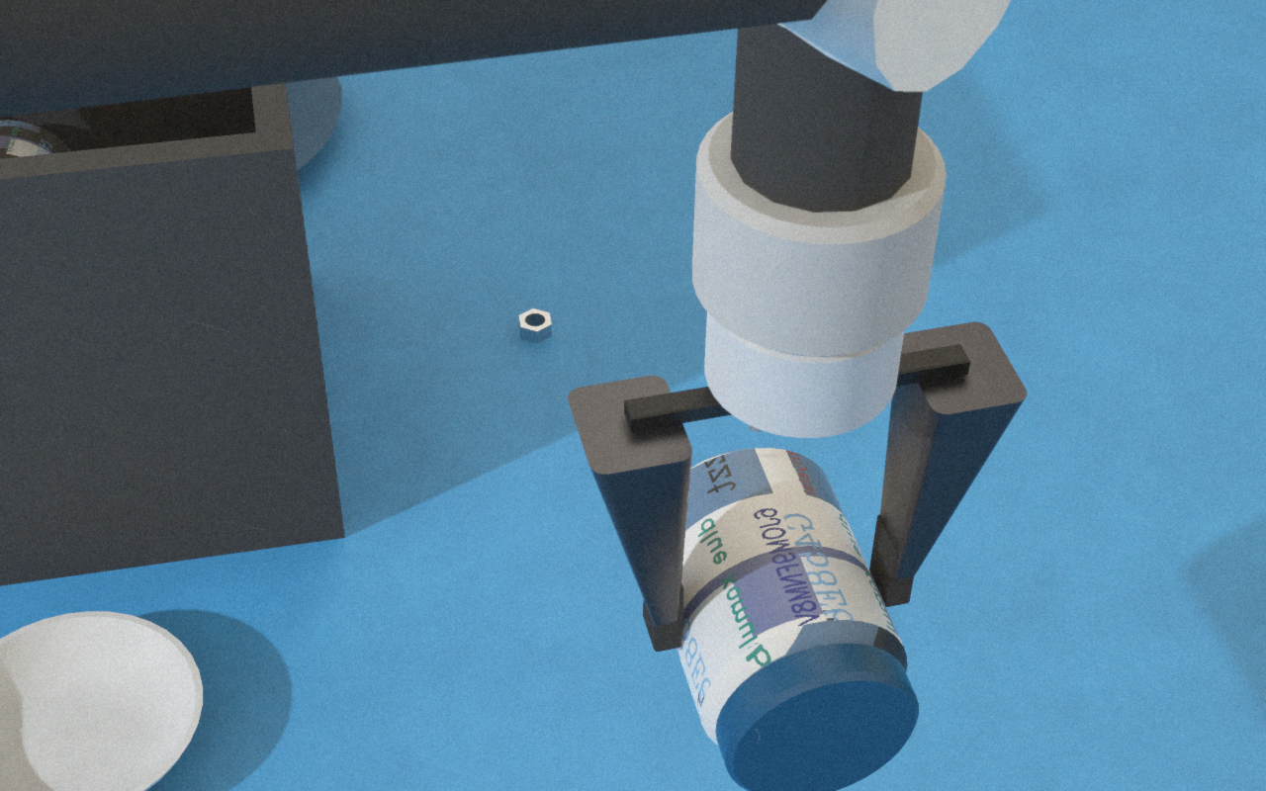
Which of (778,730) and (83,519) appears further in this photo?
(83,519)

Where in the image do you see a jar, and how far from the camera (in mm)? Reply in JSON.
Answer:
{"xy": [787, 629], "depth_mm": 561}

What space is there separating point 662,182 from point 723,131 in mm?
581

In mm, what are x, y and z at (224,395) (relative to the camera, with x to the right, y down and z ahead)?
(-174, 0, 781)

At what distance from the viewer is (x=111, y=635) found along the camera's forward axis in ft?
2.59

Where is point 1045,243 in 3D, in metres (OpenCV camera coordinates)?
(0.231, -0.085, 1.026)

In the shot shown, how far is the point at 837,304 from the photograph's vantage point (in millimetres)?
469

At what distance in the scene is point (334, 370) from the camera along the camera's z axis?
93.9 cm

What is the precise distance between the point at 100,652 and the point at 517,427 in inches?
9.07

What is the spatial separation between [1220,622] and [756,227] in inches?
18.02

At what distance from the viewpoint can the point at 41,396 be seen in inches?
29.95

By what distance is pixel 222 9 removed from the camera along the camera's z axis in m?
0.28

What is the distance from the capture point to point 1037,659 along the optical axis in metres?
0.81

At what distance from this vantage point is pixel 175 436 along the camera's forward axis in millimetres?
790

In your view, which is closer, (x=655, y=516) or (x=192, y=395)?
(x=655, y=516)

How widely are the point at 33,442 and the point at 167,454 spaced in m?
0.06

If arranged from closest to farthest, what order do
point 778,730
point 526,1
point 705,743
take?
1. point 526,1
2. point 778,730
3. point 705,743

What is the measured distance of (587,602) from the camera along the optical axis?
828 mm
